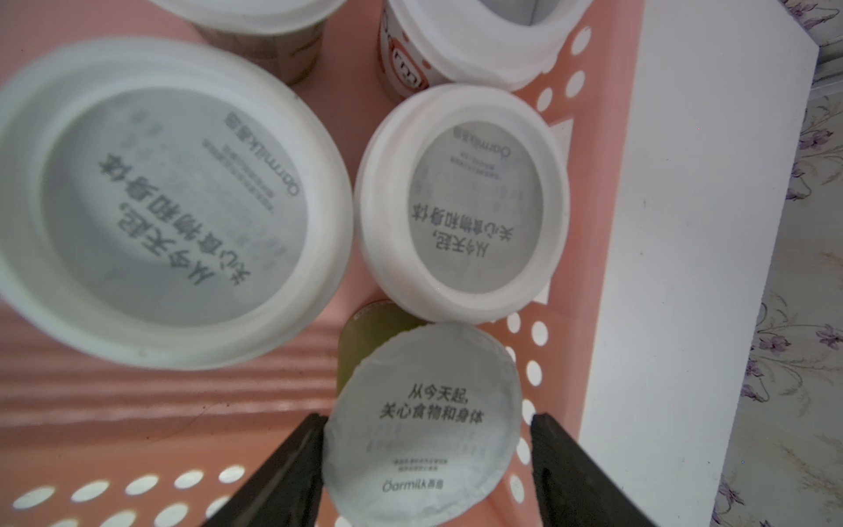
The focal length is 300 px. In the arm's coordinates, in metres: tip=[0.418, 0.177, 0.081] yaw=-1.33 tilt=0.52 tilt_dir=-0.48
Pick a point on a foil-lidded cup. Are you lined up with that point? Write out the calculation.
Foil-lidded cup: pixel (424, 402)
Spot straight below the gripper: (422, 430)
Offset right in the picture ≈ -0.003 m
Offset up in the picture ≈ 0.014 m
Picture right, in the arm's axes = (cos(yaw), sin(yaw)) = (cos(-1.33), sin(-1.33)) = (0.238, -0.971)
Picture up, in the arm's axes = (-sin(yaw), cos(yaw)) = (0.971, 0.238)
Move = offset right × picture right + offset up × picture up = -0.003 × (0.238, -0.971) + 0.014 × (0.971, 0.238) = (0.013, 0.006) m
Target = tip + move = (0.418, 0.177) + (0.013, 0.006) = (0.431, 0.183) m
Length of the move = √(0.013² + 0.006²) = 0.014 m
Lined up (within 0.02 m)? 0.014 < 0.02, so yes
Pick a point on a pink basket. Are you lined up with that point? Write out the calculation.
Pink basket: pixel (136, 492)
Spot straight below the gripper: (422, 430)
Offset right in the picture ≈ -0.106 m
Offset up in the picture ≈ -0.047 m
Picture right, in the arm's axes = (cos(yaw), sin(yaw)) = (cos(-1.33), sin(-1.33)) = (0.238, -0.971)
Picture up, in the arm's axes = (-sin(yaw), cos(yaw)) = (0.971, 0.238)
Move = offset right × picture right + offset up × picture up = -0.106 × (0.238, -0.971) + (-0.047) × (0.971, 0.238) = (-0.071, 0.092) m
Target = tip + move = (0.418, 0.177) + (-0.071, 0.092) = (0.347, 0.269) m
Length of the move = √((-0.071)² + 0.092²) = 0.116 m
Lined up (within 0.02 m)? 0.116 ≥ 0.02, so no
